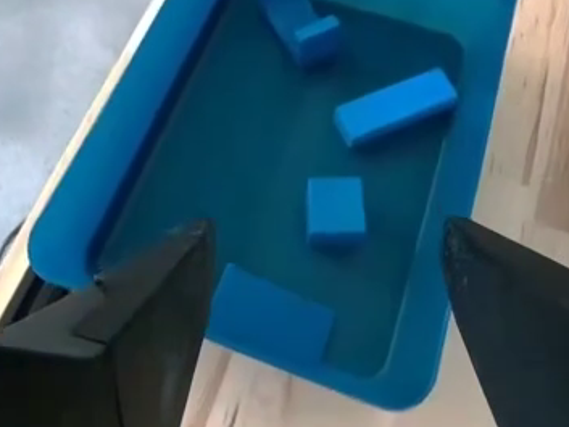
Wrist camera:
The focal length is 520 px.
In the real world, how long is the blue block at <421, 97>? No need to be exact.
=> Approximately 8 cm.
Checking: how far is the blue bin from my camera right now? No need to be exact.
=> I'd say 33 cm.
